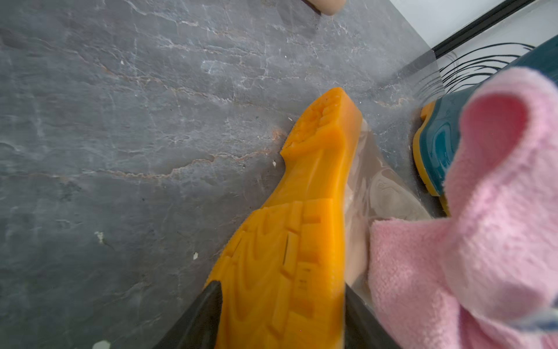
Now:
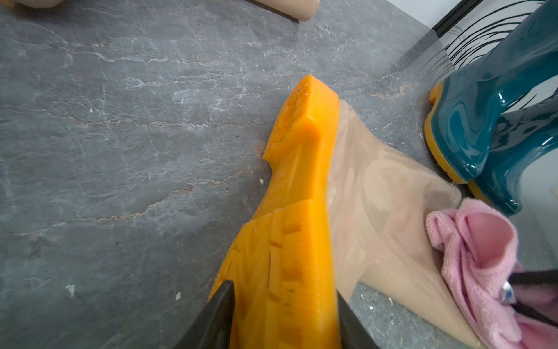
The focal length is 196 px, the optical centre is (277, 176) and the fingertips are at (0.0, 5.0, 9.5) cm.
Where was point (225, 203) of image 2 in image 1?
[241, 178]
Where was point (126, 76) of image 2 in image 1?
[157, 34]
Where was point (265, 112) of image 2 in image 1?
[283, 99]
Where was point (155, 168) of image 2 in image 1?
[181, 133]
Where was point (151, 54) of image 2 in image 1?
[183, 16]
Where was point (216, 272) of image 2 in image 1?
[226, 244]
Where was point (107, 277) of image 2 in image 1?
[133, 230]
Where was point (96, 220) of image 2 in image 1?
[124, 175]
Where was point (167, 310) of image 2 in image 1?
[185, 267]
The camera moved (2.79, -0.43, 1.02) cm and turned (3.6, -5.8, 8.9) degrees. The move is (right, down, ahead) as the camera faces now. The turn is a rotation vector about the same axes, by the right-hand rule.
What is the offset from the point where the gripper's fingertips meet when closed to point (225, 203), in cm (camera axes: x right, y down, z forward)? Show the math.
In image 1: (241, 178)
Lens distortion: small
With the camera's turn undone = (241, 178) rotated by (-3.6, 5.8, -8.9) degrees = (263, 194)
Disparity in x = 263 − 225 = 38 px
Pixels from centre = 263 − 277 = -14 px
Depth = (focal length × move right − pixels from centre × move ahead) / disparity = (196 × 2.79 − (-14) × 1.02) / 38 = (546.84 − (-14.28)) / 38 = 561.12 / 38 = 14.8 cm
Right of the camera = (x − centre x) × depth / focal length = (225 − 277) × 14.8 / 196 = -3.9 cm
Down from the camera = (y − centre y) × depth / focal length = (203 − 176) × 14.8 / 196 = 2.0 cm
From the fingertips = (right, down, depth) − fingertips = (-3.9, 2.0, 14.8) − (0.0, 5.0, 9.5) = (-3.9, -3.0, 5.3) cm
Is that point where the fingertips would close? no
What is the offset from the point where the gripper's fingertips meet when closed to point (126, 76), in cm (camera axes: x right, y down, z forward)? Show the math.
In image 1: (157, 34)
Lens distortion: small
With the camera's turn undone = (157, 34) rotated by (-3.6, 5.8, -8.9) degrees = (169, 76)
Disparity in x = 169 − 126 = 43 px
Pixels from centre = 169 − 277 = -108 px
Depth = (focal length × move right − pixels from centre × move ahead) / disparity = (196 × 2.79 − (-108) × 1.02) / 43 = (546.84 − (-110.16)) / 43 = 657 / 43 = 15.3 cm
Right of the camera ≈ -11.8 cm
Down from the camera ≈ -7.3 cm
From the fingertips = (right, down, depth) − fingertips = (-11.8, -7.3, 15.3) − (0.0, 5.0, 9.5) = (-11.8, -12.3, 5.8) cm
Is that point where the fingertips would close? no
